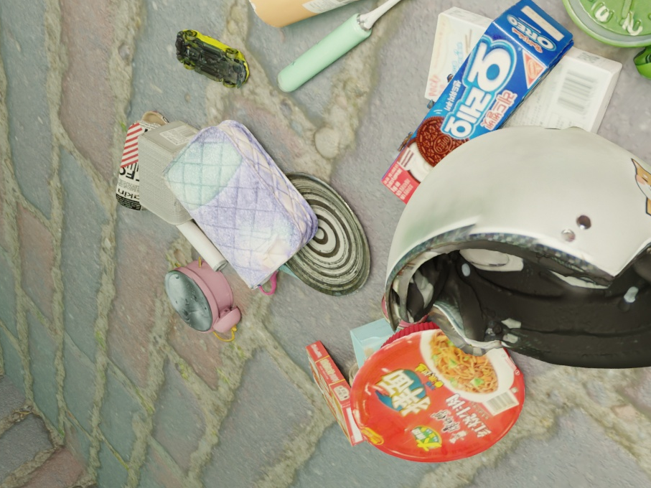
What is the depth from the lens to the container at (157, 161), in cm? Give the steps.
Edge pixels: (177, 120), (169, 223)
Physical size across the line of sight ≈ 14.7 cm
Size in the image = √((177 - 169)² + (223 - 120)²) = 103 px
Focal length ≈ 660 px
Distance from the camera = focal length × physical size / size in the image = 660 × 14.7 / 103 = 94.2 cm
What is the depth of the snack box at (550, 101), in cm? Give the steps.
Edge pixels: (432, 48), (607, 106)
Physical size across the line of sight ≈ 15.9 cm
Size in the image = √((607 - 432)² + (106 - 48)²) = 184 px
Distance from the camera = focal length × physical size / size in the image = 660 × 15.9 / 184 = 57.0 cm
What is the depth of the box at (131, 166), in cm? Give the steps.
Edge pixels: (152, 111), (124, 207)
Physical size across the line of sight ≈ 15.4 cm
Size in the image = √((152 - 124)² + (207 - 111)²) = 100 px
Distance from the camera = focal length × physical size / size in the image = 660 × 15.4 / 100 = 101.6 cm
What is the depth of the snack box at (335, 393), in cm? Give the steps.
Edge pixels: (311, 343), (362, 441)
Physical size across the line of sight ≈ 15.6 cm
Size in the image = √((362 - 311)² + (441 - 343)²) = 110 px
Distance from the camera = focal length × physical size / size in the image = 660 × 15.6 / 110 = 93.6 cm
